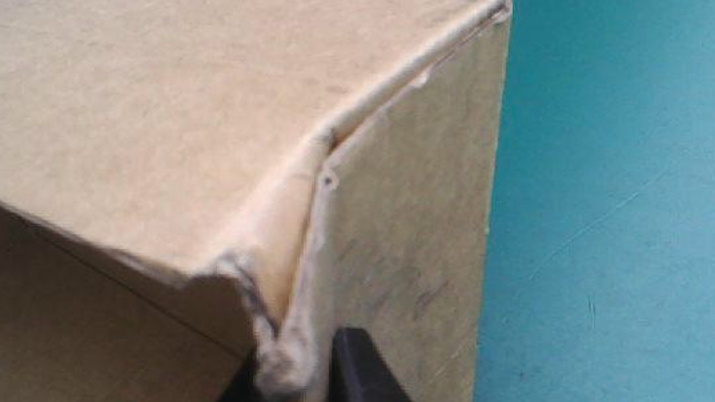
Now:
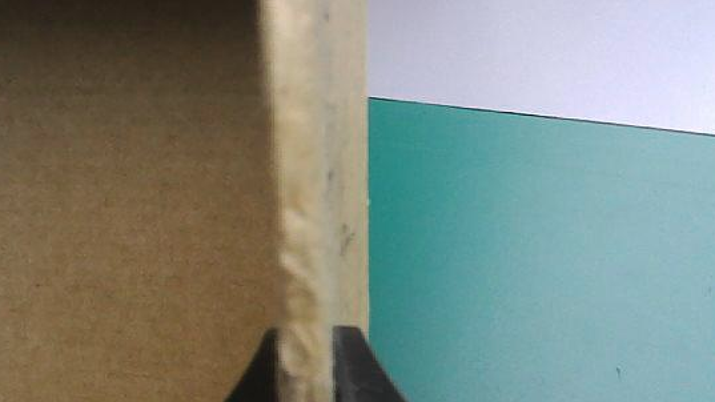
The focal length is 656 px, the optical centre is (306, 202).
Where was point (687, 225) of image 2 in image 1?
out of view
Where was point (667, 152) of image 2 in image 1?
out of view
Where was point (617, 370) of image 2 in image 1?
out of view
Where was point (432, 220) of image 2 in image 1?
out of view
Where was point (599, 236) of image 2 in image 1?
out of view
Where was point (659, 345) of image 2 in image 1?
out of view
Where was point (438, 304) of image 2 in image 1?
[568, 1]
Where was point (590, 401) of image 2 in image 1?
out of view
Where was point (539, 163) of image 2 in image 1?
out of view
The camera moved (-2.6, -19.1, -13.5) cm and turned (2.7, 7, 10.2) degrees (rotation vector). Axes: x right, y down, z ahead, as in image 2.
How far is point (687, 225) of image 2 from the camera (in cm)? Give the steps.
Match in image 1: out of view, so can't triangulate
Depth by eye ~ 48.6 cm
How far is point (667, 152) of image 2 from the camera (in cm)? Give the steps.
Match in image 1: out of view, so can't triangulate
Depth by eye ~ 52.4 cm
